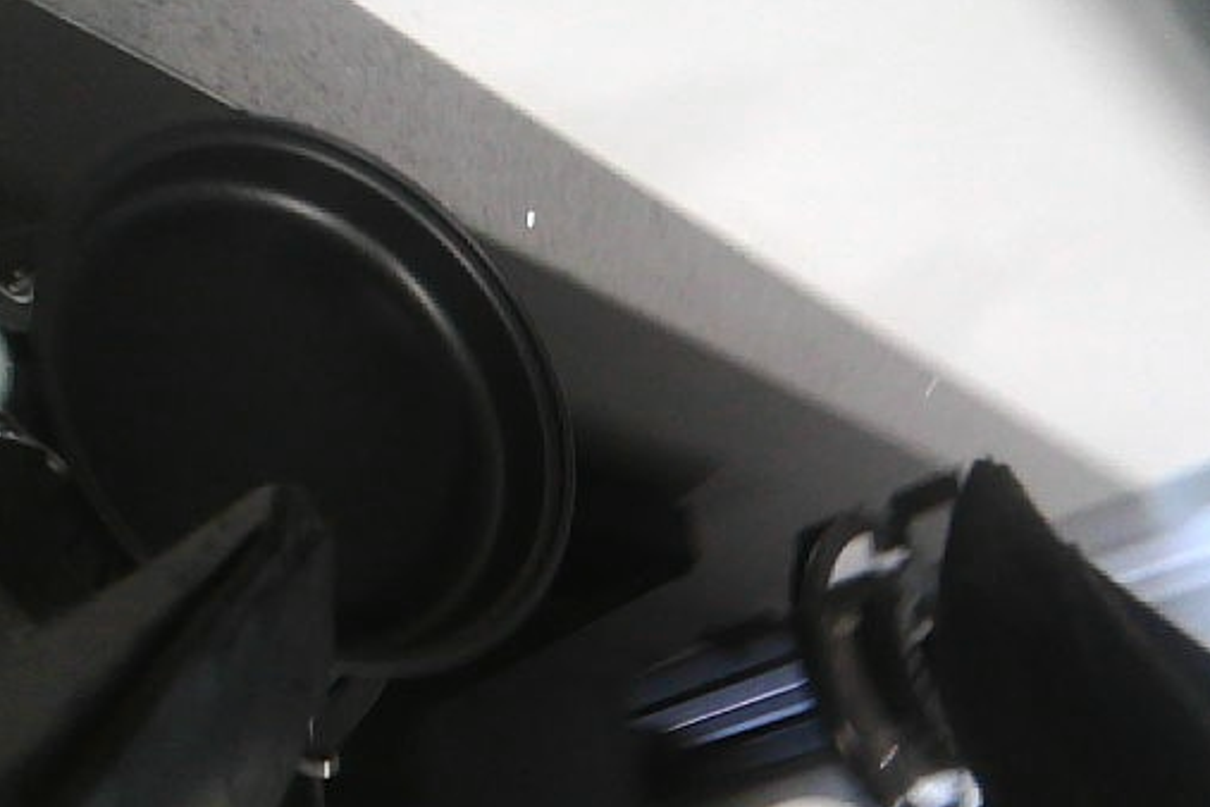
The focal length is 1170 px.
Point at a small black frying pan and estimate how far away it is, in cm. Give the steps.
Position in the image: (263, 313)
Opposite edges: (45, 241), (564, 530)
Size in pixels = √((564 - 45)² + (530 - 241)²) = 594 px
Real size ≈ 16.2 cm
Depth = focal length · real size / size in pixels = 1170 · 16.2 / 594 = 31.9 cm
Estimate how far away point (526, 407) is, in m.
0.38
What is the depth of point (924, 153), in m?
0.69
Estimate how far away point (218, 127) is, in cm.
32.9
